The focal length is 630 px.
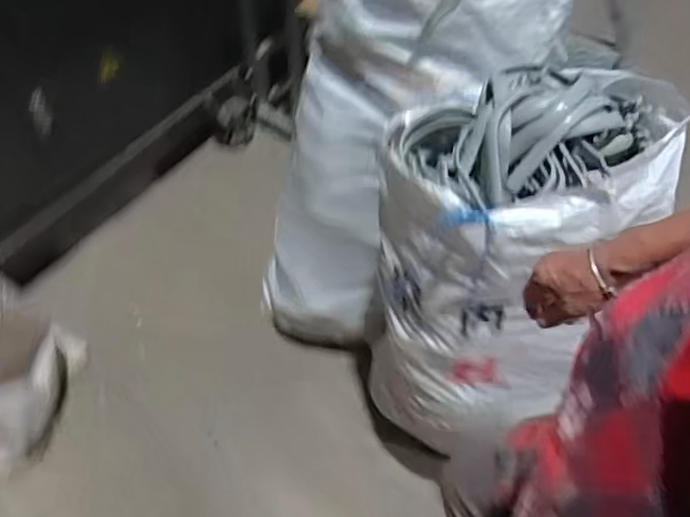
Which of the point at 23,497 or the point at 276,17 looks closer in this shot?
the point at 23,497

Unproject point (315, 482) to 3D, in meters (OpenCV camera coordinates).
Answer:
(-0.068, 0.463, 1.363)

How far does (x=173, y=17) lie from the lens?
60.24 inches

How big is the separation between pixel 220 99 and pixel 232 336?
2.147 ft

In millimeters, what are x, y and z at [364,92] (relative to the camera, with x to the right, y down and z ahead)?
(32, -283, 1052)

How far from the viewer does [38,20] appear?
122.9 centimetres

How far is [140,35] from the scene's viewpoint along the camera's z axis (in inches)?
58.72

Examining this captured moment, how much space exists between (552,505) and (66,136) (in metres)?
1.455

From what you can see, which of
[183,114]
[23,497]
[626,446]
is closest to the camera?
[626,446]

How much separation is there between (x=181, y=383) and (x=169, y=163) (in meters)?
0.615

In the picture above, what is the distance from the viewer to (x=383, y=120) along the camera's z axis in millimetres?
1062

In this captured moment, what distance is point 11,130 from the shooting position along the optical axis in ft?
4.426

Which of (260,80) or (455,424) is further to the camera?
(260,80)

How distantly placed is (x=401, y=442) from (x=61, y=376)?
73.4cm

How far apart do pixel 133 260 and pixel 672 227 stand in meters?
1.309

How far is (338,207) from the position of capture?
1155 mm

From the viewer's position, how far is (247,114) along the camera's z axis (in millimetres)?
1805

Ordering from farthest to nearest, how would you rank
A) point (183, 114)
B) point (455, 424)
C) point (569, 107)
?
point (183, 114), point (455, 424), point (569, 107)

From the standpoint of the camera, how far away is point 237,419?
145.2 centimetres

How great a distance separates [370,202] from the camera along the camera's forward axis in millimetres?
1137

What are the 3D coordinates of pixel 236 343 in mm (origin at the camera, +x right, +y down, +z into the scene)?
(-274, 208, 1573)

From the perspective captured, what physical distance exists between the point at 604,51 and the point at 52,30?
1351mm

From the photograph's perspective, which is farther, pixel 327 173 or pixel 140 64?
pixel 140 64
